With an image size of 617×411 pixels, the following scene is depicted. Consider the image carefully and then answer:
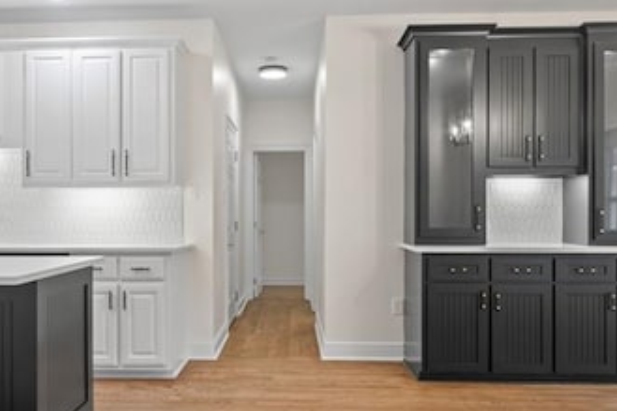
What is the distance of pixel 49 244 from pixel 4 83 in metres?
1.23

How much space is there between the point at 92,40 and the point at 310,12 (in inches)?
63.0

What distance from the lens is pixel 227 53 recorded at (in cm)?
599

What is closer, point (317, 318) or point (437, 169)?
point (437, 169)

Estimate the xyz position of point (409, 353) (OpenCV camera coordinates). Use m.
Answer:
(0.72, 1.06, 4.82)

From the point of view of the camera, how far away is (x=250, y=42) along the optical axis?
573 cm

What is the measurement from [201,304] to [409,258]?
1.60 meters

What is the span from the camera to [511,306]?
14.8ft

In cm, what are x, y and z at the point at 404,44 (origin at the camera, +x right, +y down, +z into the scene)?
(70, -120, 496)

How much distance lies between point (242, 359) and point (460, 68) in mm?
2685

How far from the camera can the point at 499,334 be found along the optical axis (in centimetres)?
451

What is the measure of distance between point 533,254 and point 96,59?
10.8 feet

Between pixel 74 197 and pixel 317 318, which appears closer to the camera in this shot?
pixel 74 197

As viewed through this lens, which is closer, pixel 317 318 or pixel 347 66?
pixel 347 66

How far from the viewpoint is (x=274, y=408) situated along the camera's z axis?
3.86m

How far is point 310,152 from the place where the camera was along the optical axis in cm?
825

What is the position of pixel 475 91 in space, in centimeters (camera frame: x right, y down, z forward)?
(118, -81, 479)

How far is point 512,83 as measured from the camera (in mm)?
4800

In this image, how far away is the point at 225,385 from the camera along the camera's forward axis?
171 inches

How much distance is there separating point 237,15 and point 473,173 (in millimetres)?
2095

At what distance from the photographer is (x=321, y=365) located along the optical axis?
4.92 meters
